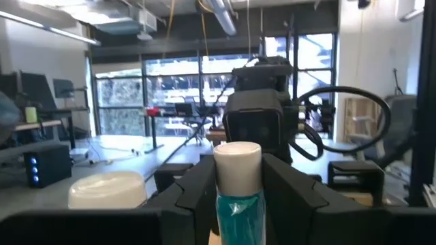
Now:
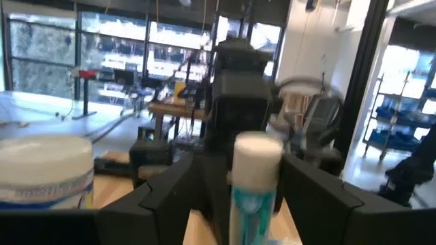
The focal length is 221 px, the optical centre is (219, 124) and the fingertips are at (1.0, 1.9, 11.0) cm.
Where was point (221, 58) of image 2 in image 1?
[239, 79]
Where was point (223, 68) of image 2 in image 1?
[241, 88]
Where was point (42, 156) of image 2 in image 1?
[104, 191]
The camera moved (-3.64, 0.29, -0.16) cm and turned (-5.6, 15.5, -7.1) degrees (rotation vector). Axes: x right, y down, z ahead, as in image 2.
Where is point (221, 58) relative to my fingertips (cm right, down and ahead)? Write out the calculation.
Same point in image 1: (239, 79)
Lens distortion: small
Corrected for the turn = (239, 79) rotated by (5.6, -15.5, 7.1) degrees = (186, 55)
Disparity in x = 186 - 221 = -35 px
Pixels from centre = 186 - 219 = -33 px
Depth = (focal length * move right - pixels from centre * move ahead) / disparity = (221 * (-3.64) - (-33) * (-0.16)) / (-35) = (-804.44 - 5.28) / (-35) = -809.72 / (-35) = 23.1 cm
Right of the camera = (x - centre x) * depth / focal length = (221 - 219) * 23.1 / 221 = 0.2 cm
Down from the camera = (y - centre y) * depth / focal length = (58 - 124) * 23.1 / 221 = -6.9 cm
Offset = (right, down, depth) - fingertips = (0.2, -6.9, 23.1) - (1.0, 1.9, 11.0) = (-0.8, -8.8, 12.1) cm
Would closing now pinch that exact spot? no
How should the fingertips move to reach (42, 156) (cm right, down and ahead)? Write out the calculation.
Same point in image 1: (104, 191)
Lens distortion: small
Corrected for the turn = (104, 191) rotated by (5.6, -15.5, 7.1) degrees = (9, 158)
Disparity in x = 9 - 42 = -33 px
Pixels from centre = 9 - 219 = -210 px
Depth = (focal length * move right - pixels from centre * move ahead) / disparity = (221 * (-3.64) - (-210) * (-0.16)) / (-33) = (-804.44 - 33.6) / (-33) = -838.04 / (-33) = 25.4 cm
Right of the camera ≈ -20.6 cm
Down from the camera ≈ 3.7 cm
Offset = (right, down, depth) - fingertips = (-20.6, 3.7, 25.4) - (1.0, 1.9, 11.0) = (-21.6, 1.8, 14.4) cm
Would closing now pinch that exact spot? no
